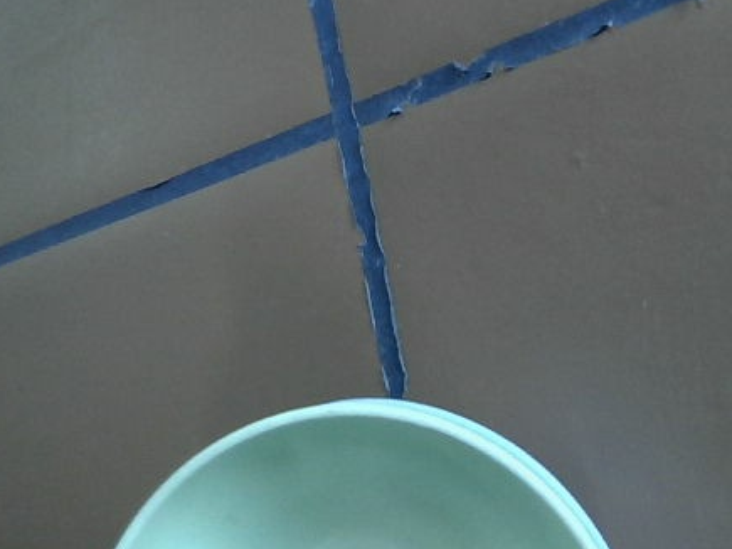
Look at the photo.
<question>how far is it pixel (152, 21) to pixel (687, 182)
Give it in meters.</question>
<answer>0.240 m</answer>
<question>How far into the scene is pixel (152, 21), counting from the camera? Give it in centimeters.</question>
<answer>34.6 cm</answer>
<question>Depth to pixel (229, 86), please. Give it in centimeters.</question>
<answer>32.2 cm</answer>
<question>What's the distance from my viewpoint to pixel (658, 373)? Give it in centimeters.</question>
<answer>23.6 cm</answer>
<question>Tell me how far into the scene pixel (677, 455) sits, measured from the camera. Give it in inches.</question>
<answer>9.2 in</answer>
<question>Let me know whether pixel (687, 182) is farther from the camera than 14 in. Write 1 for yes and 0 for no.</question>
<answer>0</answer>
